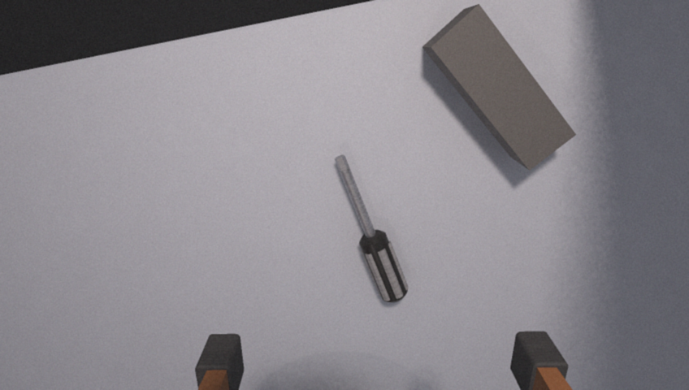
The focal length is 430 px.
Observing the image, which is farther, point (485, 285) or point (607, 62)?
point (485, 285)

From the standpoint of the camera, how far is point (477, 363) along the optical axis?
14.87 inches

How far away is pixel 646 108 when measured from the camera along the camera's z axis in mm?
304

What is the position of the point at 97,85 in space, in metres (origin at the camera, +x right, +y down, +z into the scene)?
(-0.176, -0.078, 0.306)

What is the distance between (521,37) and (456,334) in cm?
23.9

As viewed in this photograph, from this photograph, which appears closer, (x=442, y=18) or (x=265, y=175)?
(x=442, y=18)

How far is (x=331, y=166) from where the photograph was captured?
1.056 ft

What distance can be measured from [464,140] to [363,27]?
0.352ft

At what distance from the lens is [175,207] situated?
0.335 metres

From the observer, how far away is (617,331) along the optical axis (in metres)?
0.364

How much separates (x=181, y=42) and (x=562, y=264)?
0.332 metres

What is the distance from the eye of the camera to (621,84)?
29.8 centimetres

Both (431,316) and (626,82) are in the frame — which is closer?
(626,82)

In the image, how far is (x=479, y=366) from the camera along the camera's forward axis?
1.242ft

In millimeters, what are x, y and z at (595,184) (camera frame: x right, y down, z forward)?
(188, -8, 322)

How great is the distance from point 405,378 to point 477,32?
291mm

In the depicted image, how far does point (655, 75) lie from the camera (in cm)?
29.6
